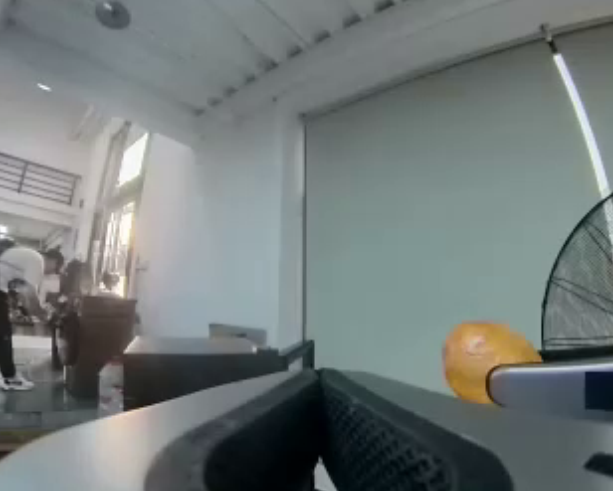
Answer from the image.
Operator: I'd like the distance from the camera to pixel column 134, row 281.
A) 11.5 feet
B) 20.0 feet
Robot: A) 11.5 feet
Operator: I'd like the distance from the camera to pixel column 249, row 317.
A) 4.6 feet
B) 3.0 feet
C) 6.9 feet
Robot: C) 6.9 feet
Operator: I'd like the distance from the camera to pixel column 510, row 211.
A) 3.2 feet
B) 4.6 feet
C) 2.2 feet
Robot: B) 4.6 feet
